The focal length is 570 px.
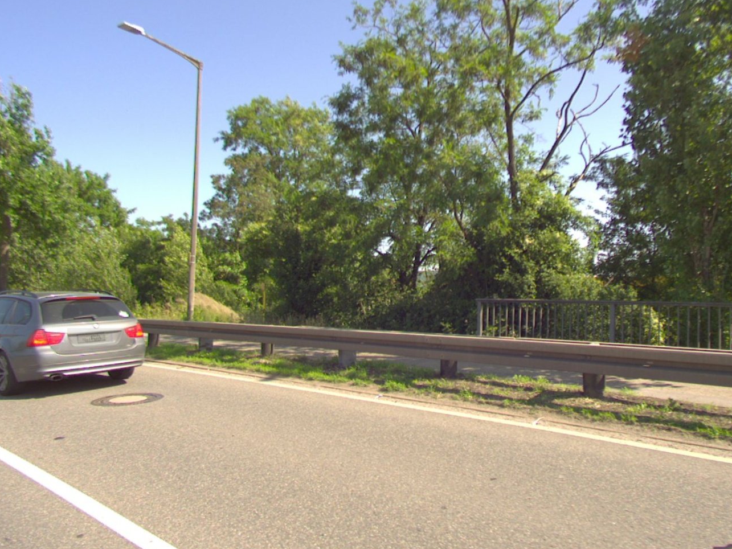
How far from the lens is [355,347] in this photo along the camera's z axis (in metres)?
8.23

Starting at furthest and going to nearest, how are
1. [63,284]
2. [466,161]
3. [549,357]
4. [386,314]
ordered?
[63,284]
[386,314]
[466,161]
[549,357]

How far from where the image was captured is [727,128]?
7368mm

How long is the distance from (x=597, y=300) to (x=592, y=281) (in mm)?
1818

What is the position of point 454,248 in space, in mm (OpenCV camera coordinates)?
(1837, -531, 11577)

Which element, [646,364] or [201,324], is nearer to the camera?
[646,364]

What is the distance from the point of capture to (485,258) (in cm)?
1178

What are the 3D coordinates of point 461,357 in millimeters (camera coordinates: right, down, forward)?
(1187, 1000, 6938)

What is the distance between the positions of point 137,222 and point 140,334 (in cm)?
4673

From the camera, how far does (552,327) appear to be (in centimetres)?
1089

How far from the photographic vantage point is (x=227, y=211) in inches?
1168

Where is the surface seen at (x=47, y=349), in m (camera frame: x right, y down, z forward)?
(-3.85, 0.89, 7.14)

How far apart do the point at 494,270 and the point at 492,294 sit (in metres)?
0.54

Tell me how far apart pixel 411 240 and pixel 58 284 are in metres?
22.2

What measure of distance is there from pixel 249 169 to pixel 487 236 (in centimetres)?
2144

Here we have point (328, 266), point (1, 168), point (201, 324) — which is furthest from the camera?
point (1, 168)

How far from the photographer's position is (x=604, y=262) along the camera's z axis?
52.4 ft

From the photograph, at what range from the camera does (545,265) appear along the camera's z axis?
11085 mm

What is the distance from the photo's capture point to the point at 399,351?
7.66 m

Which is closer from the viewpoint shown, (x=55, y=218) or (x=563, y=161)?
(x=563, y=161)

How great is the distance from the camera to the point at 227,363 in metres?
10.1

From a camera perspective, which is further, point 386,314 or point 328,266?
point 328,266

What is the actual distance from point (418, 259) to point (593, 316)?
254 inches
